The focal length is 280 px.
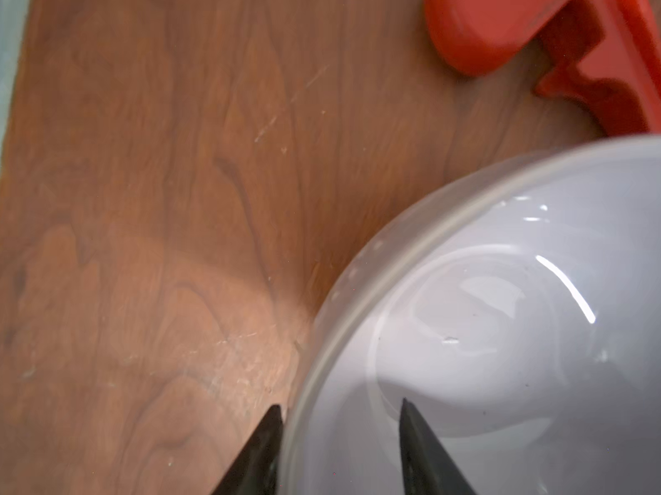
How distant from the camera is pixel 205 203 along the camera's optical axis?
0.379ft

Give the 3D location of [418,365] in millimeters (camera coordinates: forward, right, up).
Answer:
(116, 38, -48)

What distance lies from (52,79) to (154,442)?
0.148 meters

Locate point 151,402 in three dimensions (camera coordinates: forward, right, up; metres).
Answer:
(0.132, -0.083, -0.068)

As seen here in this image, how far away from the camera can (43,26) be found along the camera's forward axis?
0.103 metres

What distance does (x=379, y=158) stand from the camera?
0.113m

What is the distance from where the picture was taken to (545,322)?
0.109 metres

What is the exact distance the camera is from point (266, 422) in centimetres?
8.1

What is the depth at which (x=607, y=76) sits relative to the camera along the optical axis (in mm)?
92

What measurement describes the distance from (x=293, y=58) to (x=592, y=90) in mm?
111

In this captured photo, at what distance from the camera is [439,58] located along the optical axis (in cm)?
10.7

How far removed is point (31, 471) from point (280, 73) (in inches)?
8.14

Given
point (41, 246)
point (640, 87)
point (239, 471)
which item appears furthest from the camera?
point (41, 246)

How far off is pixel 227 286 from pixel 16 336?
92mm

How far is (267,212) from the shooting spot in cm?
11.7

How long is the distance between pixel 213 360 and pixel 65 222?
0.256 feet

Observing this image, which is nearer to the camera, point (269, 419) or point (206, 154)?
point (269, 419)

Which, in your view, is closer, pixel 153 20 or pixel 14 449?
pixel 153 20

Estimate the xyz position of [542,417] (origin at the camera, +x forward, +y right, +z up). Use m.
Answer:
(0.118, 0.094, -0.071)

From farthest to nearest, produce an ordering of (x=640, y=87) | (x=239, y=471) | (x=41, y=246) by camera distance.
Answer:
(x=41, y=246) → (x=640, y=87) → (x=239, y=471)

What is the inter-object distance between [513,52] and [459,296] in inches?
3.14

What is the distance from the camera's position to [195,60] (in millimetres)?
106
